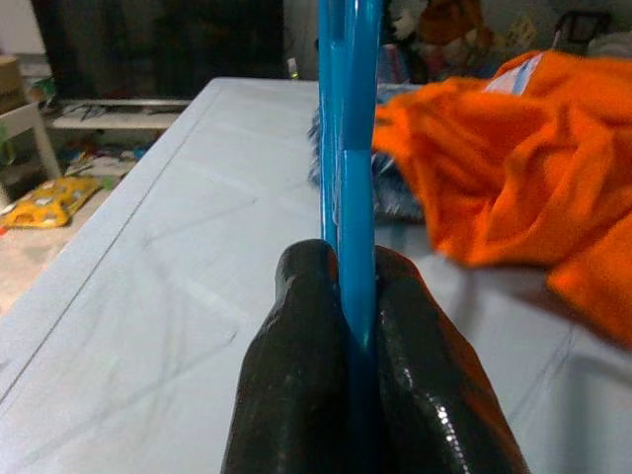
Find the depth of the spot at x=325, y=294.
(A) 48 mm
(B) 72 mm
(B)

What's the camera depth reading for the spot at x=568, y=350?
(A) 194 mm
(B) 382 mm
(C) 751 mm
(A)

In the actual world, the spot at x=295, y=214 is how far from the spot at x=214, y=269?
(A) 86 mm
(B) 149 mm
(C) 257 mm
(A)

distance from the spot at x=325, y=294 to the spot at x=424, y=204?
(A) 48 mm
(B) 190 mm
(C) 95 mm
(B)

